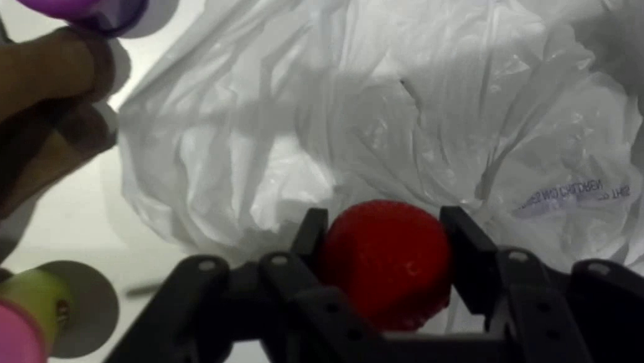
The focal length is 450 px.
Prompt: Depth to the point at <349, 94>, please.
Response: 8.9 in

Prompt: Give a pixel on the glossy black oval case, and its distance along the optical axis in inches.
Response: This photo doesn't show any glossy black oval case.

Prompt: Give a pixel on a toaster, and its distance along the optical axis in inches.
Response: The camera can't see the toaster from here.

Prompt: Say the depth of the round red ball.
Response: 5.3 in

